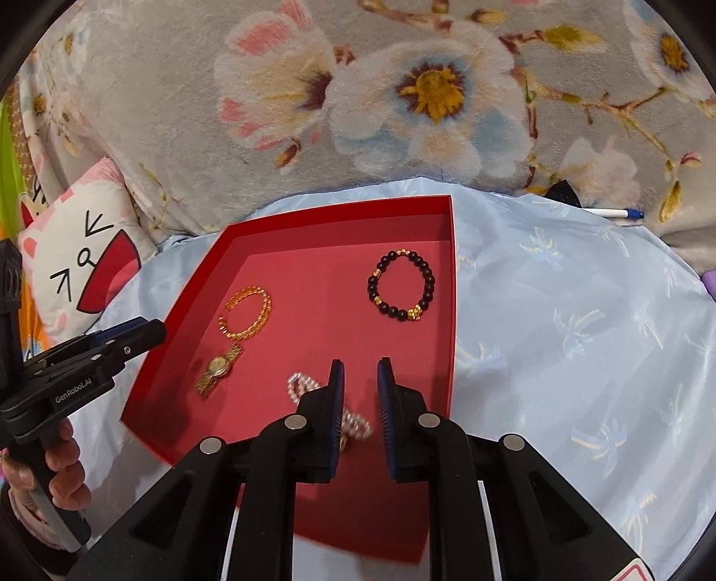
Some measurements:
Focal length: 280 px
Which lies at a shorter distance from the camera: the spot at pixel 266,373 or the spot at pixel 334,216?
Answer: the spot at pixel 266,373
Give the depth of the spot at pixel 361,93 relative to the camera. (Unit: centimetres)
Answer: 22.8cm
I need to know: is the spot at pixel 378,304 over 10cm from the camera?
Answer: yes
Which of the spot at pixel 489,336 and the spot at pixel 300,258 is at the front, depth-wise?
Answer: the spot at pixel 489,336
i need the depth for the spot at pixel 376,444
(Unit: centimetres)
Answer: 15.3cm
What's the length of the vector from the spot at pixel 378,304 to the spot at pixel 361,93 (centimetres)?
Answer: 21.9cm
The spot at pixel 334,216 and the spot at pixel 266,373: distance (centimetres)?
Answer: 15.1cm
